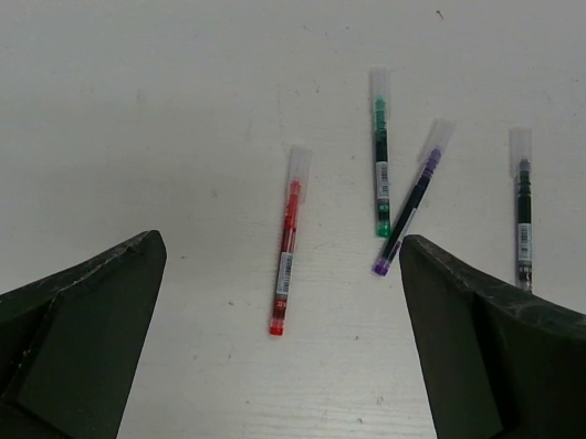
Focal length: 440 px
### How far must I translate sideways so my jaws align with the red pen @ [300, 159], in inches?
right: 0.3 inches

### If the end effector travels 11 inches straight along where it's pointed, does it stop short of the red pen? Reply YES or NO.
NO

